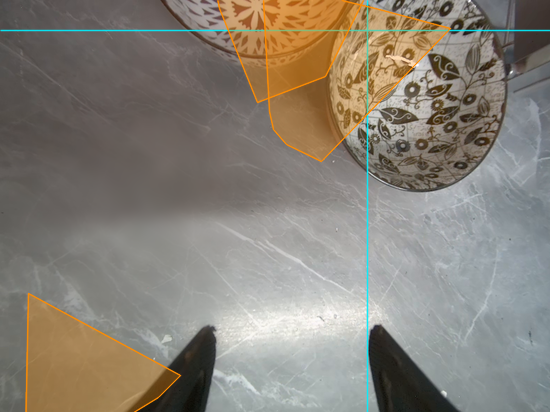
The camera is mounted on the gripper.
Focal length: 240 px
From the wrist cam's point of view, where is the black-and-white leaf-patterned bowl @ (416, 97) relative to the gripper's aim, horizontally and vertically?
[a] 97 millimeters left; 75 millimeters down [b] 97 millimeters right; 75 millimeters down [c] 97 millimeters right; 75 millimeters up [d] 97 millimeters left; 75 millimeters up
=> [c]
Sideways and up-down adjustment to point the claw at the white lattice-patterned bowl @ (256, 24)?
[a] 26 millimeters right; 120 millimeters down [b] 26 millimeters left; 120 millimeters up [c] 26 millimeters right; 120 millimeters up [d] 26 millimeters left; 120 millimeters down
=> [b]
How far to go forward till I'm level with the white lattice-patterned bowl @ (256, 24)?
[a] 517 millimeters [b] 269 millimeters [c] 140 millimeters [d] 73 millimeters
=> [c]
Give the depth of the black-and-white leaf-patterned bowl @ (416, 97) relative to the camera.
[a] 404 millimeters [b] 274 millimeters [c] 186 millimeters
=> [c]
